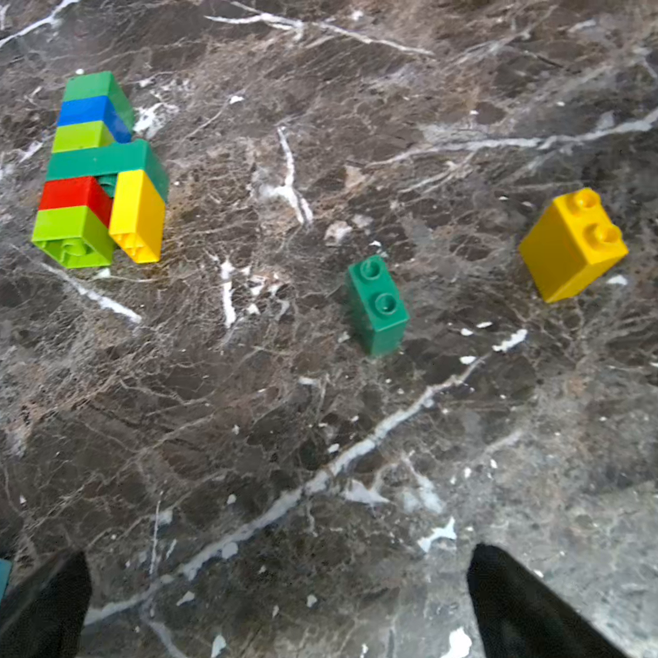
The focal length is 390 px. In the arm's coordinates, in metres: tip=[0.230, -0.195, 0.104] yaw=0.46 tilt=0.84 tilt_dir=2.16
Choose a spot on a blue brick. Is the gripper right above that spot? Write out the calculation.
Blue brick: pixel (92, 108)
Where the gripper would land: (302, 532)
Error right in the picture ≈ -0.120 m
Error up in the picture ≈ 0.227 m
Picture right, in the arm's axes = (cos(yaw), sin(yaw)) = (cos(0.46), sin(0.46)) = (0.896, 0.444)
Picture up, in the arm's axes = (-sin(yaw), cos(yaw)) = (-0.444, 0.896)
Move = error right × picture right + error up × picture up = -0.120 × (0.896, 0.444) + 0.227 × (-0.444, 0.896) = (-0.208, 0.150) m
Target = tip + move = (0.230, -0.195) + (-0.208, 0.150) = (0.022, -0.045) m
Length of the move = √((-0.208)² + 0.150²) = 0.256 m
Lined up (within 0.02 m)? 0.256 ≥ 0.02, so no
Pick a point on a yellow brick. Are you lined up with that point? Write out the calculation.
Yellow brick: pixel (572, 247)
Where the gripper would land: (302, 532)
Error right in the picture ≈ 0.120 m
Error up in the picture ≈ 0.106 m
Picture right, in the arm's axes = (cos(yaw), sin(yaw)) = (cos(0.46), sin(0.46)) = (0.896, 0.444)
Picture up, in the arm's axes = (-sin(yaw), cos(yaw)) = (-0.444, 0.896)
Move = error right × picture right + error up × picture up = 0.120 × (0.896, 0.444) + 0.106 × (-0.444, 0.896) = (0.060, 0.148) m
Target = tip + move = (0.230, -0.195) + (0.060, 0.148) = (0.290, -0.047) m
Length of the move = √(0.060² + 0.148²) = 0.160 m
Lined up (within 0.02 m)? 0.160 ≥ 0.02, so no
